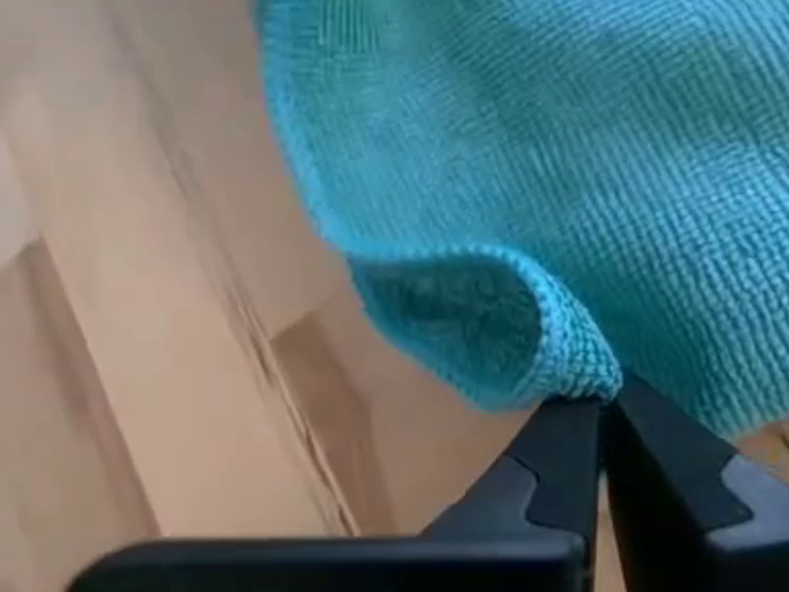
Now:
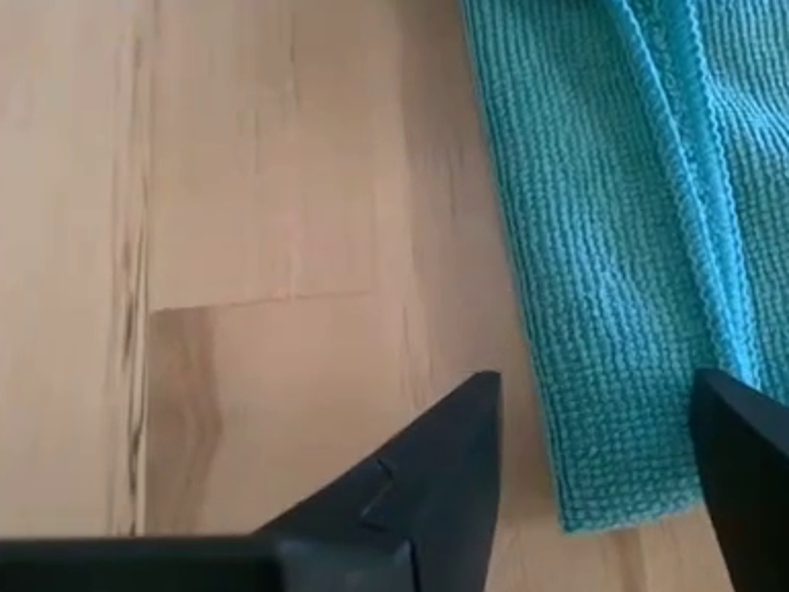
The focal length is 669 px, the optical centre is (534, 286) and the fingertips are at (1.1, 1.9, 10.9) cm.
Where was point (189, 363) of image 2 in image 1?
[319, 364]
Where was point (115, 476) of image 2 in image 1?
[309, 477]
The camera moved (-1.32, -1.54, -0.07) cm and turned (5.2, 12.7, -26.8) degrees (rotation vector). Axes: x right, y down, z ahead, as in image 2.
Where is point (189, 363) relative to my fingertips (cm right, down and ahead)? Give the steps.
Same point in image 1: (319, 364)
Lens distortion: small
With the camera's turn undone = (319, 364) rotated by (-5.2, -12.7, 26.8) degrees = (113, 281)
Shift in y = 281 - 363 = -82 px
Pixels from centre = 281 - 286 = -5 px
Depth = (focal length × move down - pixels from centre × move ahead) / shift = (669 × (-1.54) - (-5) × (-0.07)) / (-82) = (-1030.26 - 0.35) / (-82) = -1030.61 / (-82) = 12.6 cm
Right of the camera = (x - centre x) × depth / focal length = (189 - 534) × 12.6 / 669 = -6.5 cm
Down from the camera = (y - centre y) × depth / focal length = (363 - 286) × 12.6 / 669 = 1.5 cm
From the fingertips = (right, down, depth) - fingertips = (-6.5, 1.5, 12.6) - (1.1, 1.9, 10.9) = (-7.6, -0.4, 1.7) cm
Would the fingertips close on that exact spot? no
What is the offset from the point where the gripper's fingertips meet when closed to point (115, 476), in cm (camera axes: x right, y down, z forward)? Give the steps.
Same point in image 1: (309, 477)
Lens distortion: small
With the camera's turn undone = (309, 477) rotated by (-5.2, -12.7, 26.8) degrees = (34, 391)
Shift in y = 391 - 476 = -85 px
Pixels from centre = 391 - 286 = 105 px
Depth = (focal length × move down - pixels from centre × move ahead) / shift = (669 × (-1.54) - 105 × (-0.07)) / (-85) = (-1030.26 - (-7.35)) / (-85) = -1022.91 / (-85) = 12.0 cm
Right of the camera = (x - centre x) × depth / focal length = (115 - 534) × 12.0 / 669 = -7.5 cm
Down from the camera = (y - centre y) × depth / focal length = (476 - 286) × 12.0 / 669 = 3.4 cm
From the fingertips = (right, down, depth) - fingertips = (-7.5, 3.4, 12.0) - (1.1, 1.9, 10.9) = (-8.6, 1.5, 1.1) cm
Would the fingertips close on that exact spot? no
